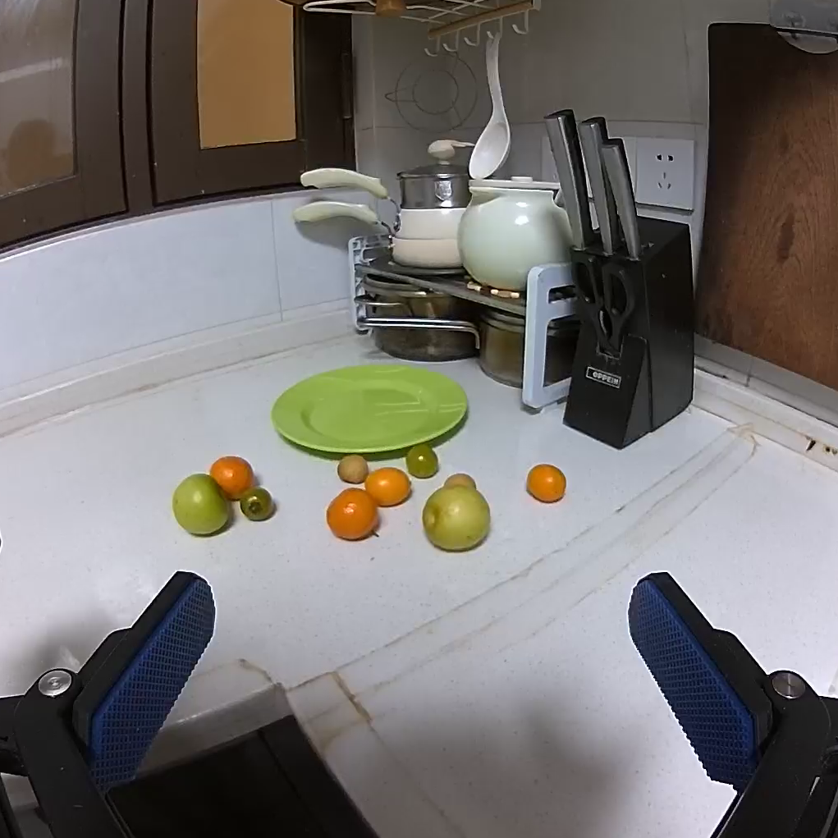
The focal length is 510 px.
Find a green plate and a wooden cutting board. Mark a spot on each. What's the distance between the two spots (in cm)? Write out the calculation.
Green plate: at (380, 405), depth ≈ 59.9 cm
Wooden cutting board: at (817, 161), depth ≈ 34.5 cm
Difference in the image plane ≈ 51.7 cm
Depth difference = 59.9 - 34.5 = 25.4 cm
Straight-line distance = √(difference in the image plane² + depth difference²) = √(51.7² + 25.4²) = 57.6 cm
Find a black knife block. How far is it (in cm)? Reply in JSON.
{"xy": [621, 395], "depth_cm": 48.5}
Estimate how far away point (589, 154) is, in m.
0.374
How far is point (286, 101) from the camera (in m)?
0.719
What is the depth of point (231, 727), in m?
0.256
